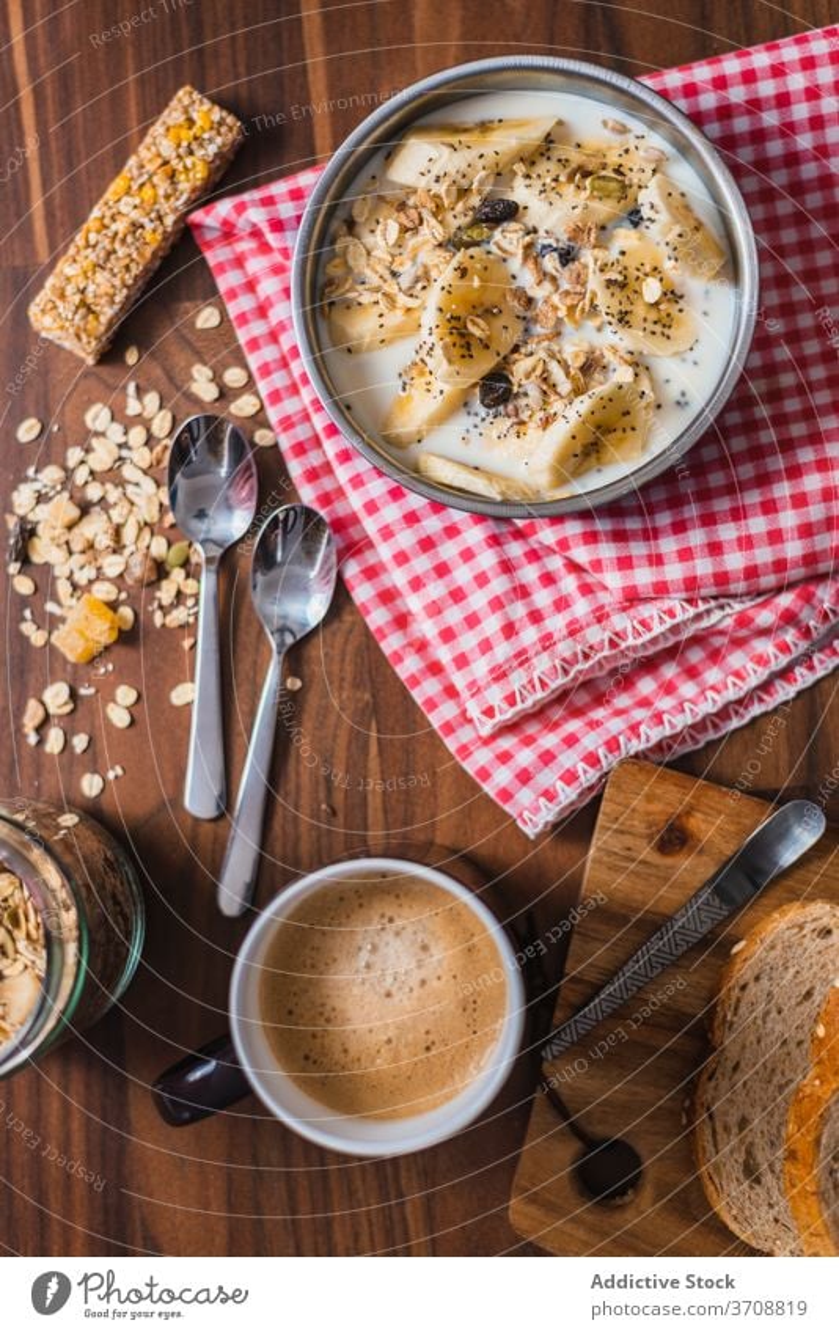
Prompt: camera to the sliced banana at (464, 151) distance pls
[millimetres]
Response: 577

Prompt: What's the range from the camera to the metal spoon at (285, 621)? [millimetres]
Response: 620

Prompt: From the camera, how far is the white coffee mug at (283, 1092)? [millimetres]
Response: 581

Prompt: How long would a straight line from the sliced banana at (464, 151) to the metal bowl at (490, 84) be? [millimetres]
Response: 23

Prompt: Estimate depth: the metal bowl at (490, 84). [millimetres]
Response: 579

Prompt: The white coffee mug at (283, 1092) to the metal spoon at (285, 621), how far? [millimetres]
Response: 150

